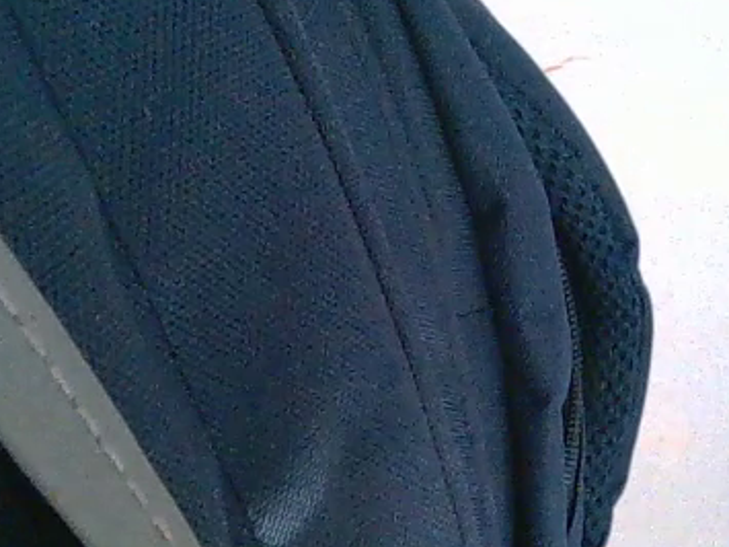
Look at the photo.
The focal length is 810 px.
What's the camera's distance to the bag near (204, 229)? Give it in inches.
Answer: That's 3.3in.
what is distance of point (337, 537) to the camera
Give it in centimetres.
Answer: Point (337, 537) sits about 9.0cm away.
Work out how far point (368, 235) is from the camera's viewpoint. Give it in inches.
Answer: Roughly 4.0in.
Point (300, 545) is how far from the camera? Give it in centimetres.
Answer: About 8.6cm from the camera.
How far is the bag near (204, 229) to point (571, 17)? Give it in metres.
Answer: Best guess: 0.214m.
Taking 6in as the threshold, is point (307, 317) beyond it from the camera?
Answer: no
